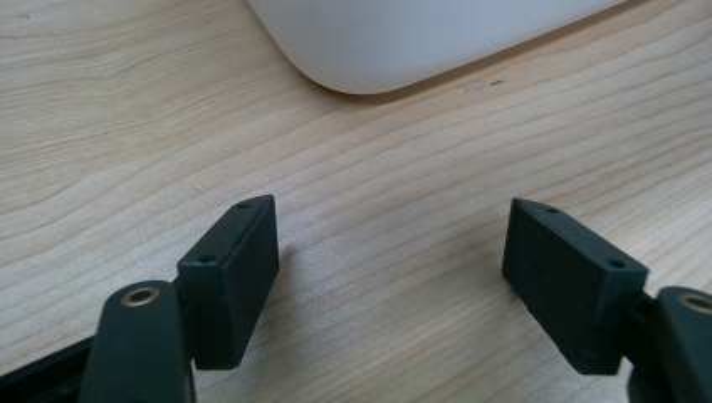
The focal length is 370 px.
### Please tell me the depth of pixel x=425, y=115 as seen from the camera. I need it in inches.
Around 5 inches.

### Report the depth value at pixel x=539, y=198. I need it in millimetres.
Around 120 millimetres.

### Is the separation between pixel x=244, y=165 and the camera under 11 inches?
Yes.

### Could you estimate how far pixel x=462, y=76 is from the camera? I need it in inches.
Around 6 inches.

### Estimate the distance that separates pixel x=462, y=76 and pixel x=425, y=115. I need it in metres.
Around 0.03 metres.

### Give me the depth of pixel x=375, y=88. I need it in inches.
Around 5 inches.

